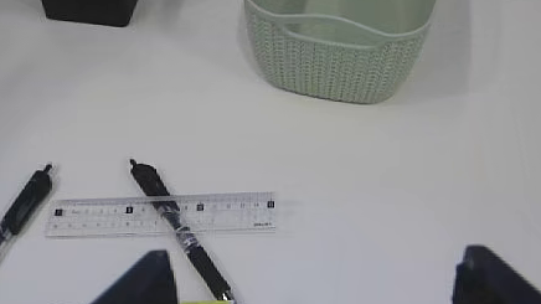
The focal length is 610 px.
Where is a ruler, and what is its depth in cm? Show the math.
Location: (233, 211)
Edge pixels: (48, 219), (275, 211)
Size in pixels = √((275 − 48)² + (219 − 211)²) = 227 px
Actual size ≈ 15.9 cm
Depth = focal length × actual size ÷ size in pixels = 610 × 15.9 ÷ 227 = 42.7 cm
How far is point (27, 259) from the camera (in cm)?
41.3
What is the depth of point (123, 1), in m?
0.540
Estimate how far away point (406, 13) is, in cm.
58.7
